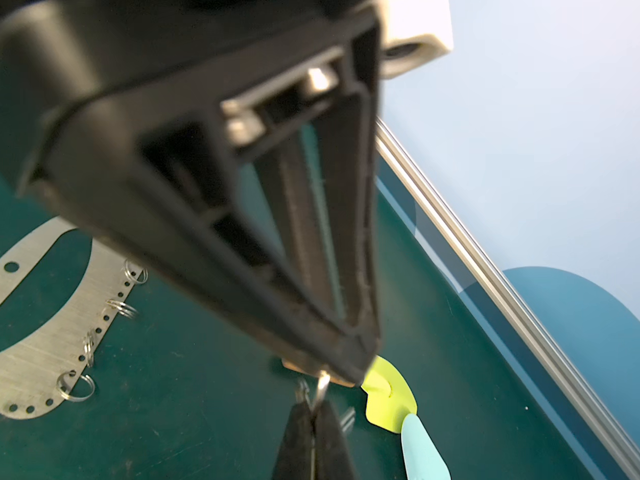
How far from the camera would you say the surface at column 360, row 211 is?
Answer:
8.1 cm
What's the 3D distance the surface at column 360, row 211 to the surface at column 595, row 157?
Answer:
53.8 cm
Depth of the surface at column 483, row 315 from the viewer?
Answer:
61.1 cm
Camera-to-surface at column 35, row 476 range?
Answer:
19.9 cm
From where the camera sits, does the surface at column 120, row 474 lie nearer than the surface at column 595, row 157? Reply YES or NO.
Answer:
YES
Looking at this photo, is the surface at column 313, row 441 or the surface at column 266, row 416 farther from where the picture was taken?
Answer:
the surface at column 266, row 416
Distance, the surface at column 120, row 474 to the surface at column 266, row 416?
Answer:
11.2 cm
